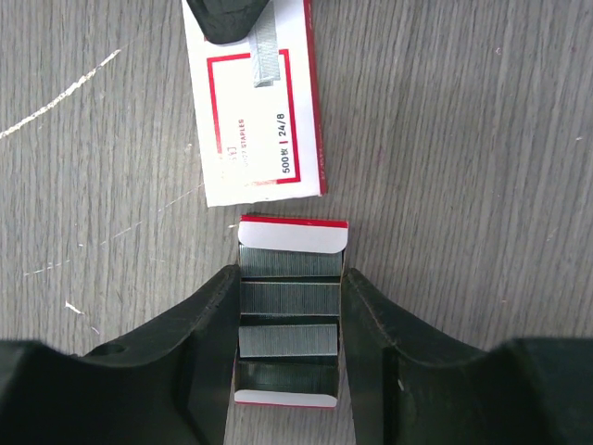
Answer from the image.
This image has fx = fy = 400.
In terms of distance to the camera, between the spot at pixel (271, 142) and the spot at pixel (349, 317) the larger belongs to the spot at pixel (271, 142).
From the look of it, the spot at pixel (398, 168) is 14.4 cm from the camera.
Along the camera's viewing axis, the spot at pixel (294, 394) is 14.1 cm out.
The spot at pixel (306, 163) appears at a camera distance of 13.2 cm.
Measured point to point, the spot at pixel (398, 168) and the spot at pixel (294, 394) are 8.9 cm apart.
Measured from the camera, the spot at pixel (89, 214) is 15.0 cm away.
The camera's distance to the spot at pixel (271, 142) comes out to 13.1 cm.
